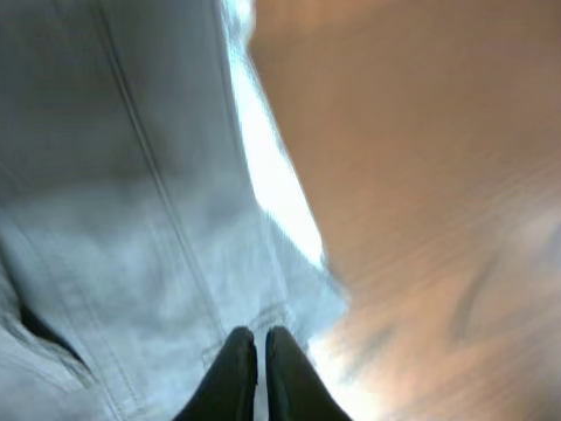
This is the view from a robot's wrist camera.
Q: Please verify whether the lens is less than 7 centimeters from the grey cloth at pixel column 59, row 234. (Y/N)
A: N.
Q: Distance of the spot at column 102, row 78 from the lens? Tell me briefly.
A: Estimated at 15.3 centimeters.
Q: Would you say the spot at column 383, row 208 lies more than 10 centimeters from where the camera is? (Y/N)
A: Y.
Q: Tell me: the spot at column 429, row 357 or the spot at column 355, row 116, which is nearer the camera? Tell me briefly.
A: The spot at column 355, row 116, I think.
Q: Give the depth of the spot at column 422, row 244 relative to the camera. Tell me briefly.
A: Roughly 24.6 centimeters.
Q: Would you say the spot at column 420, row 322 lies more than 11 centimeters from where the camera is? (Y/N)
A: Y.
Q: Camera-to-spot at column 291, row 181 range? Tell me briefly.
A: Maybe 20.0 centimeters.
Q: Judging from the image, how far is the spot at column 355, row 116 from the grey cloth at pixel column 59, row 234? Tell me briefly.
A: They're about 16.6 centimeters apart.
